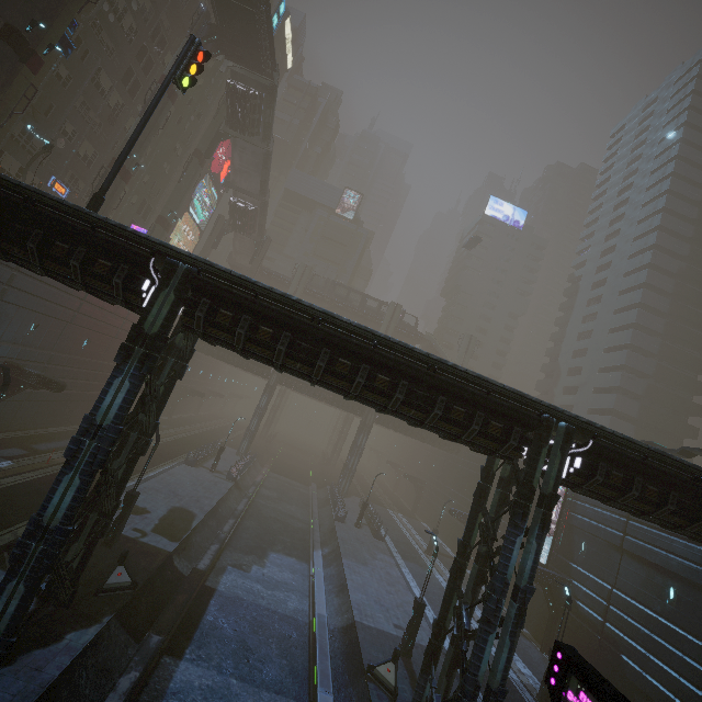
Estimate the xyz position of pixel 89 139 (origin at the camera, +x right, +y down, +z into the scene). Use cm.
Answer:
(-2534, -2045, 3400)

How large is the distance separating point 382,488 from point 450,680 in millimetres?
51875

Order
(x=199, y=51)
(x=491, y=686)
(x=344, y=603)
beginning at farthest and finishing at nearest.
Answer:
1. (x=344, y=603)
2. (x=199, y=51)
3. (x=491, y=686)

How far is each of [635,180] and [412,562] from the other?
67.3m

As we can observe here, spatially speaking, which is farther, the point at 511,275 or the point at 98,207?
the point at 511,275

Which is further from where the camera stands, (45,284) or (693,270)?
(693,270)

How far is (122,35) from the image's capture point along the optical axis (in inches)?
1298

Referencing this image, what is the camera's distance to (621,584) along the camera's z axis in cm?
2091

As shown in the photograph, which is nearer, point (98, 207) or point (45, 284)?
point (98, 207)

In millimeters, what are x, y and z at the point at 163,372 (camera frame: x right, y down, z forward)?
(-7089, 811, 13305)

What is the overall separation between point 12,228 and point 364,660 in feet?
68.6

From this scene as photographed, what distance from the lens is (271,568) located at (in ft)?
73.1

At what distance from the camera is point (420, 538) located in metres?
39.8

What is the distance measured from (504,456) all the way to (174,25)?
55882 mm

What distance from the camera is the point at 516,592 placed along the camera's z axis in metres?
11.2

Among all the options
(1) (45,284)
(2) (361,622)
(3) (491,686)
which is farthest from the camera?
(1) (45,284)

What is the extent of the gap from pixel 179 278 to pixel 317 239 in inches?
2612

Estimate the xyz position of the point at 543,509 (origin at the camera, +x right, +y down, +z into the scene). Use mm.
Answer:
(6350, 5228, 11578)

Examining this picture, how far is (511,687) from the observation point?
703 inches

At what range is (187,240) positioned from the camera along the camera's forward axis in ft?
186

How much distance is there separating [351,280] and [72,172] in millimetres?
50514

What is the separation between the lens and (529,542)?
11.5 metres

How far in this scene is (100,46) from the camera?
31.4 metres
